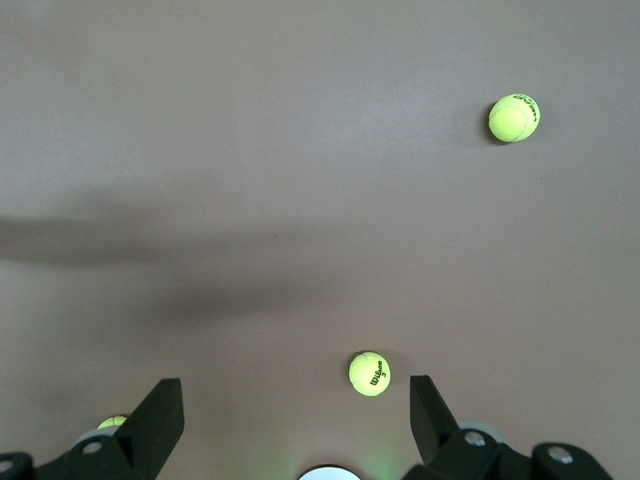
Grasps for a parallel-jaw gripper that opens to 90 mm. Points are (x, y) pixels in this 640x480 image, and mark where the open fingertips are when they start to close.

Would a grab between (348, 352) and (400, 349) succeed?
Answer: No

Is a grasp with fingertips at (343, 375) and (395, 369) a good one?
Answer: Yes

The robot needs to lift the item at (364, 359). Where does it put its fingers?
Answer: [[344, 375], [394, 366]]

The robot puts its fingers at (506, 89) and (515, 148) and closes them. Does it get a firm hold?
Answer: Yes

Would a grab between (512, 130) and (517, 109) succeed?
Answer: No

